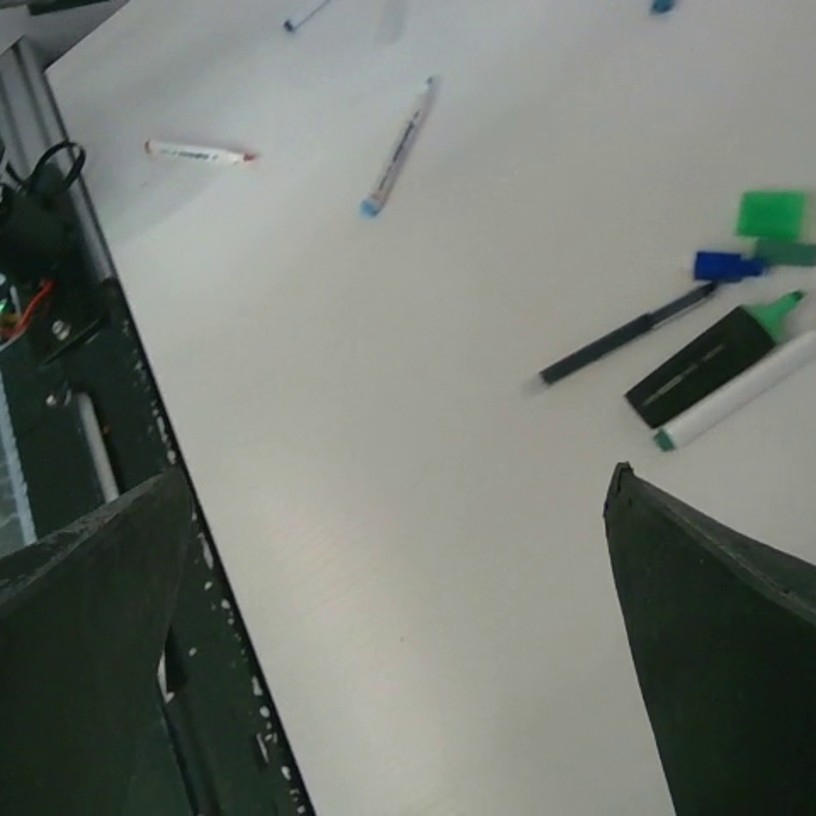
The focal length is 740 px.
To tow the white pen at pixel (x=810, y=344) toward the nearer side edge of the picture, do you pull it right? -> yes
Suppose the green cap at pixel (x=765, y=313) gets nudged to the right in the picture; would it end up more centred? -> no
